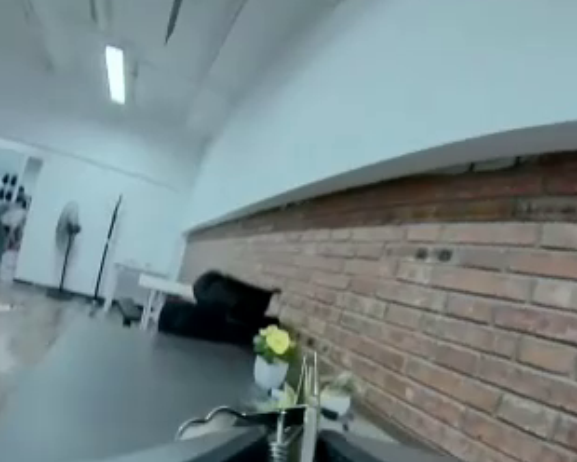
Find the distance between point (64, 312) and the camera.
[A] 270 centimetres [B] 511 centimetres
[A] 270 centimetres
quick q: point (321, 278) farther from cam than point (471, 185)?
[A] No [B] Yes
[B] Yes
Would point (201, 133) be more than 200 centimetres from the camera in this shot?
[A] Yes [B] No
[A] Yes
How far away does point (172, 88) sit from the point where this was shot?
[A] 161 centimetres [B] 352 centimetres [C] 34 centimetres [D] 74 centimetres
[B] 352 centimetres
